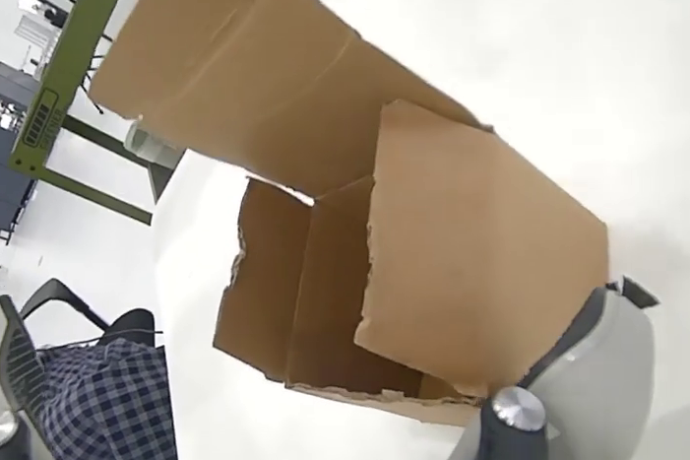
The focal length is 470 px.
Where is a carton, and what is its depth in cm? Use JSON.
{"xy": [408, 266], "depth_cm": 11.2}
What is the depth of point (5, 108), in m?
4.347
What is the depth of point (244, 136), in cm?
14.6
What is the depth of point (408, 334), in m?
0.109
